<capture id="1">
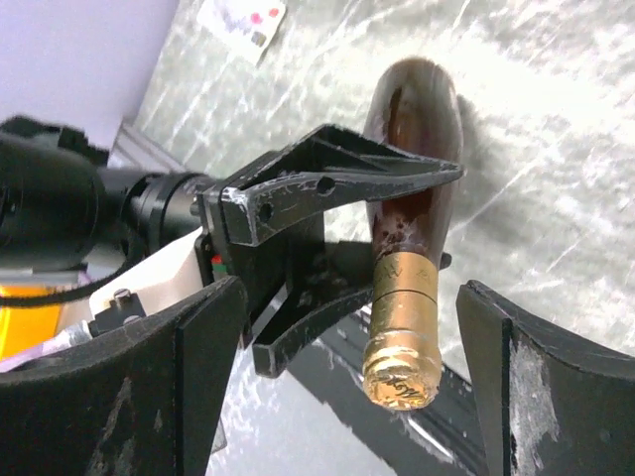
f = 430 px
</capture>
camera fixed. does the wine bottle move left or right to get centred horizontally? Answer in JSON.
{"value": "left"}
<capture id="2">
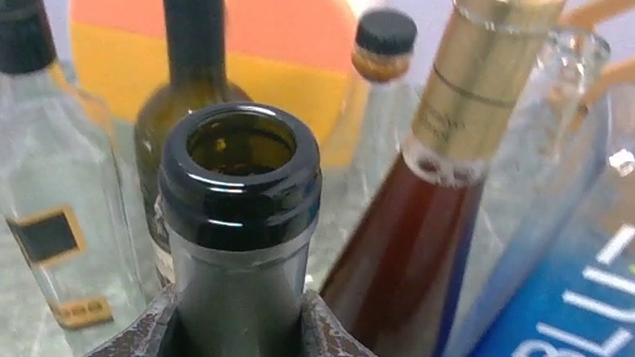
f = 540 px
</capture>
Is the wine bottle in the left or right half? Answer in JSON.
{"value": "left"}
